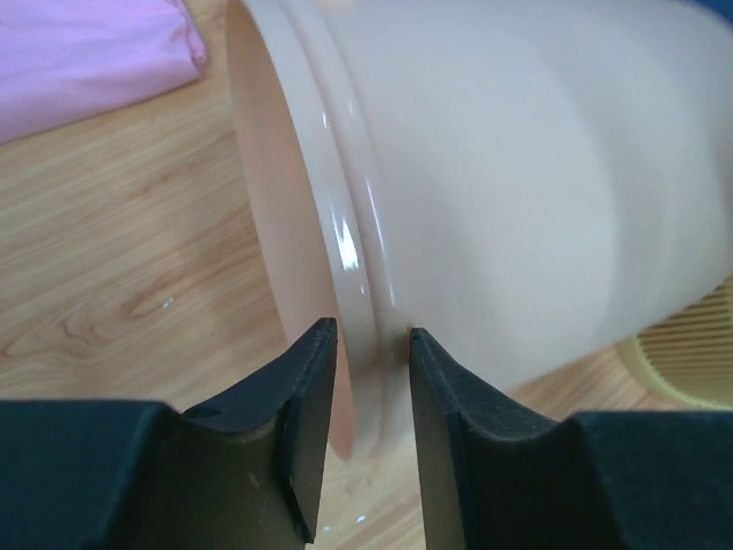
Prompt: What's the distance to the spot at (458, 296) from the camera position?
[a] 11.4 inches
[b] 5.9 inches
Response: b

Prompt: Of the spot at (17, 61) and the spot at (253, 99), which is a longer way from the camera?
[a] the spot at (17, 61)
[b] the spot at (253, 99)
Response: a

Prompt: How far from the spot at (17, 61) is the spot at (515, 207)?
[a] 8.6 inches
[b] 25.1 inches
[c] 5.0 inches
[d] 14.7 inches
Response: d

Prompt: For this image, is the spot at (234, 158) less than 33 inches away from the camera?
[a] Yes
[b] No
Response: a

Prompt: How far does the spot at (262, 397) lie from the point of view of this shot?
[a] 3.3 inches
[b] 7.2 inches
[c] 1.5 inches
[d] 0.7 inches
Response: a

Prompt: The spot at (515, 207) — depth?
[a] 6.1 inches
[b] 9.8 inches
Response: a

